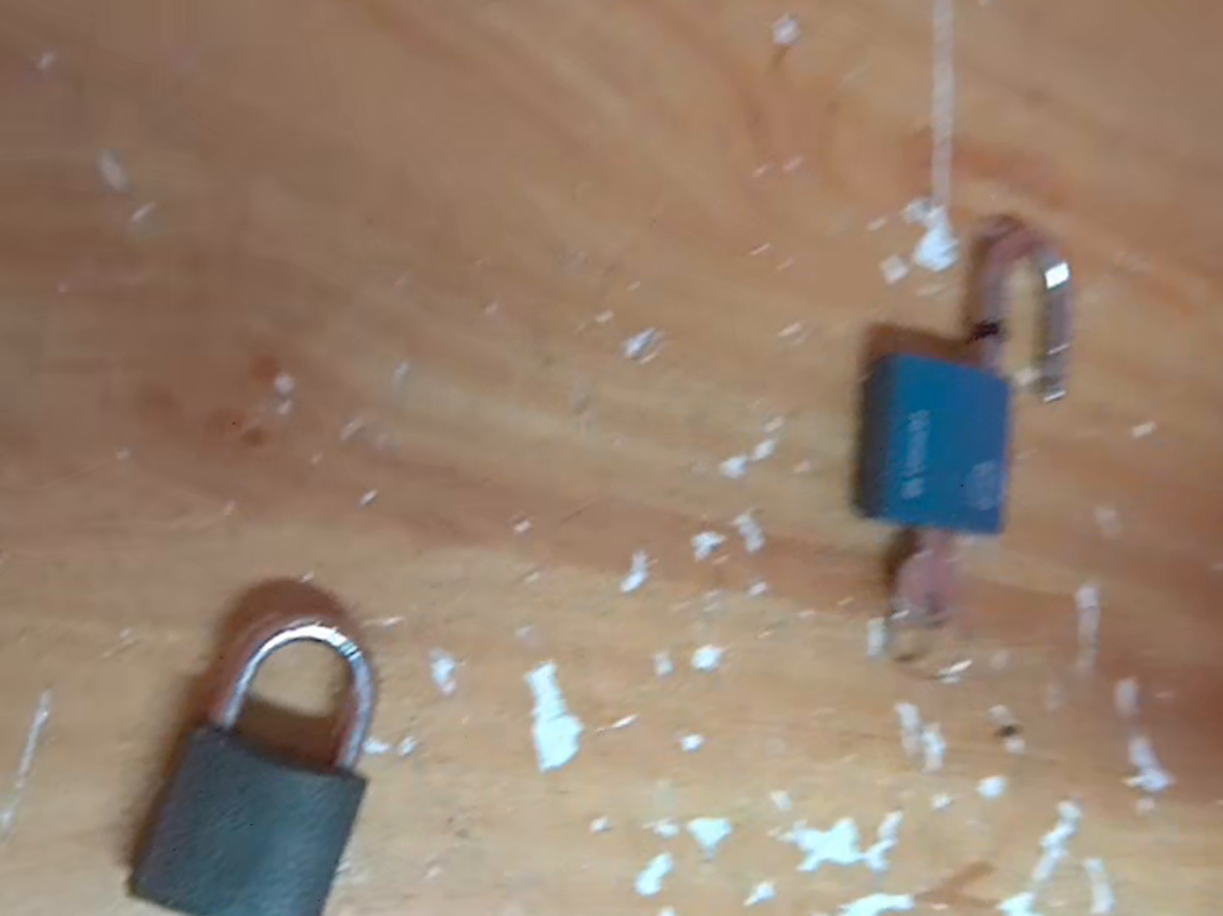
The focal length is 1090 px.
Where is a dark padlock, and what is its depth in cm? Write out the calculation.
Location: (252, 826)
Endpoints: (186, 741), (359, 802)
Size in pixels = √((359 - 186)² + (802 - 741)²) = 183 px
Physical size ≈ 3.1 cm
Depth = focal length · physical size / size in pixels = 1090 · 3.1 / 183 = 18.5 cm
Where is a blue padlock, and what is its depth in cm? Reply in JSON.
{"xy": [931, 403], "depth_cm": 24.2}
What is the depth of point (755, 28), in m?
0.24
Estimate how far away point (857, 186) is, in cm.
25.0
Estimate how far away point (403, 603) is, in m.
0.21
